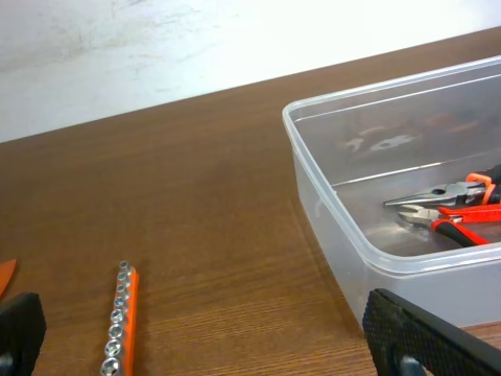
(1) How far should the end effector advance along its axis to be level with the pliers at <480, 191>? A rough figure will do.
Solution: 7 in.
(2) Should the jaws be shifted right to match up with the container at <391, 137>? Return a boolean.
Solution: True
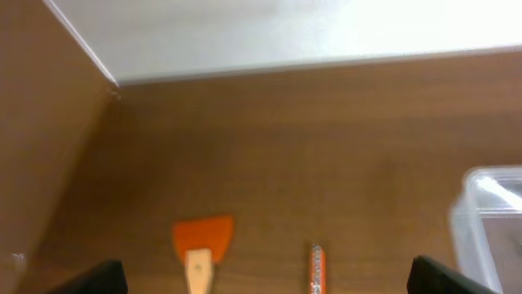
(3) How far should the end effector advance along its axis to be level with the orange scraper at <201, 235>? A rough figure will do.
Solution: 12 in.
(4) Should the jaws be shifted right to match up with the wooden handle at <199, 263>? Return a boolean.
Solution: False
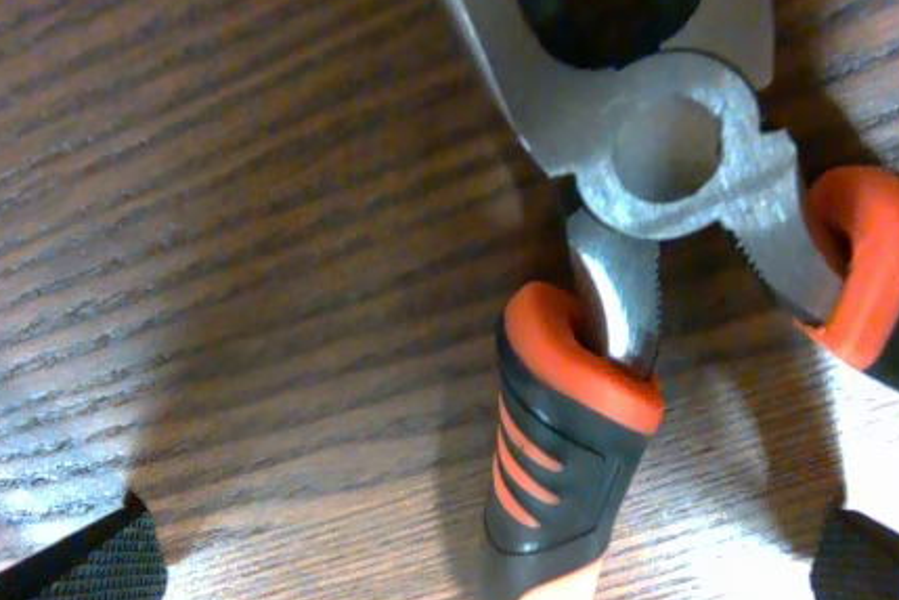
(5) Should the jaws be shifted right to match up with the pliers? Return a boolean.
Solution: True
